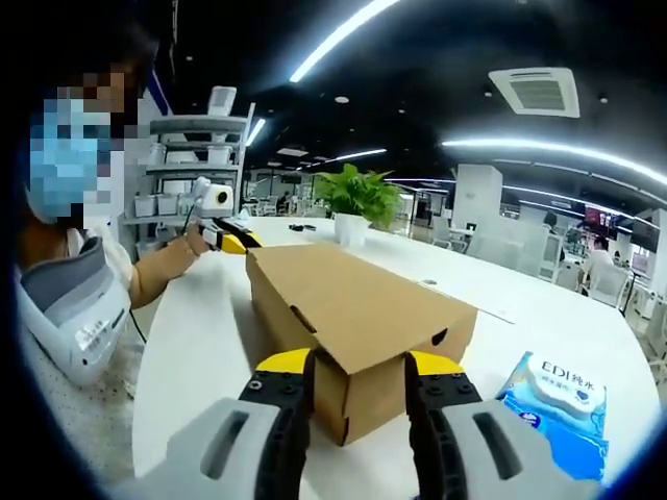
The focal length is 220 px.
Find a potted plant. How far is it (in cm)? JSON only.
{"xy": [362, 200], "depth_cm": 83.6}
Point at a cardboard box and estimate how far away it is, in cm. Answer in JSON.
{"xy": [320, 299], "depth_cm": 18.3}
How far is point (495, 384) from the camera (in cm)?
18.8
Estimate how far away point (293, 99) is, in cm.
285.3
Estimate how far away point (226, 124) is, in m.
1.906
